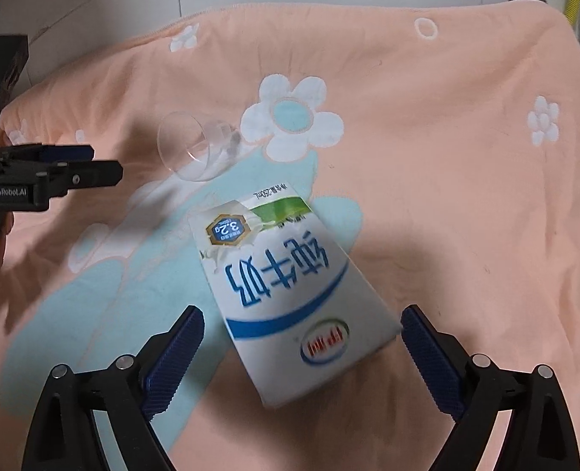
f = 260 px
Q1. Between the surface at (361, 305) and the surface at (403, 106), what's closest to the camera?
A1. The surface at (361, 305)

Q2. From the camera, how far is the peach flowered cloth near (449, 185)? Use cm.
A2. 18.9 cm

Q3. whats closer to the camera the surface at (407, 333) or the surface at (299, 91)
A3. The surface at (407, 333)

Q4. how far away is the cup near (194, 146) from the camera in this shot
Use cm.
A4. 25.0 cm

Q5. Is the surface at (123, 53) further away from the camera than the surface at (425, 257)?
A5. Yes

